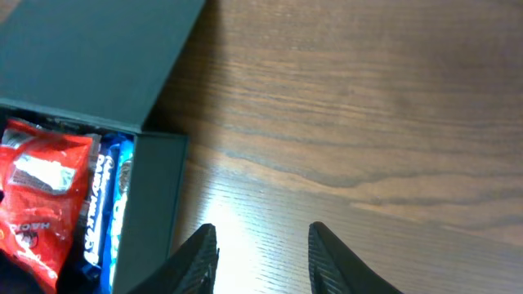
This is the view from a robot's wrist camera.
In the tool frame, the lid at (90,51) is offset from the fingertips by 6 inches left, 2 inches up and 7 inches forward.
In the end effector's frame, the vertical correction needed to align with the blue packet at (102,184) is 3 inches down.
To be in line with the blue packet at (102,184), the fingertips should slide 6 inches left.
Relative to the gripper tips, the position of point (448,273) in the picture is lower.
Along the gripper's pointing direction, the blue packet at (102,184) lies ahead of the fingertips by 6 inches.
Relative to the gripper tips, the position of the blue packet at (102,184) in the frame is higher.
